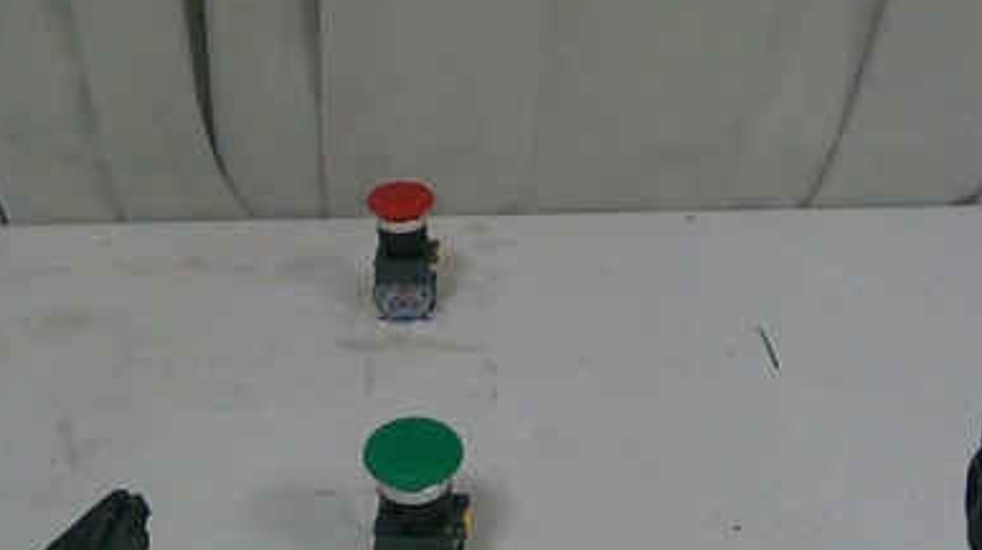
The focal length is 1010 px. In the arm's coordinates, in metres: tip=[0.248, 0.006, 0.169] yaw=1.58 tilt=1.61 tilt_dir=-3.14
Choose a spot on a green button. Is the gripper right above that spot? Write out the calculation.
Green button: pixel (414, 513)
Spot straight below the gripper: below the picture
Gap right in the picture ≈ -0.022 m
Gap up in the picture ≈ 0.222 m
Picture right, in the arm's axes = (cos(yaw), sin(yaw)) = (cos(1.58), sin(1.58)) = (-0.009, 1.000)
Picture up, in the arm's axes = (-sin(yaw), cos(yaw)) = (-1.000, -0.009)
Move = gap right * picture right + gap up * picture up = -0.022 * (-0.009, 1.000) + 0.222 * (-1.000, -0.009) = (-0.222, -0.024) m
Target = tip + move = (0.248, 0.006) + (-0.222, -0.024) = (0.026, -0.018) m
Distance to move = sqrt((-0.222)^2 + (-0.024)^2) = 0.223 m
Lined up (within 0.02 m)? 0.223 >= 0.02, so no
